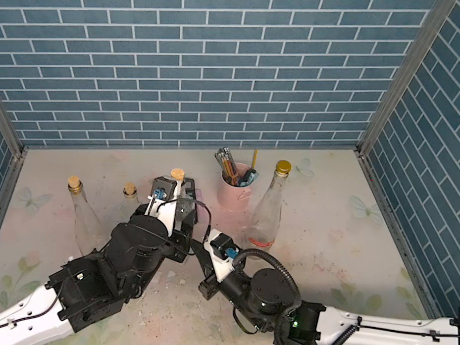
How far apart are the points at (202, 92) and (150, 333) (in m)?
0.69
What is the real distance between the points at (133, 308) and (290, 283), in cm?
53.2
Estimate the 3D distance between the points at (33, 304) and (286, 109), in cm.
95.1
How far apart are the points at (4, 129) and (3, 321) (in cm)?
88.6
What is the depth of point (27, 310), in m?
0.46
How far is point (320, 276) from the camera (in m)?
0.95
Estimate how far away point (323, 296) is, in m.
0.92
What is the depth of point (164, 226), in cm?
50.0
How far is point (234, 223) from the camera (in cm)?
105.0
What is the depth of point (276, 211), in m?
0.84
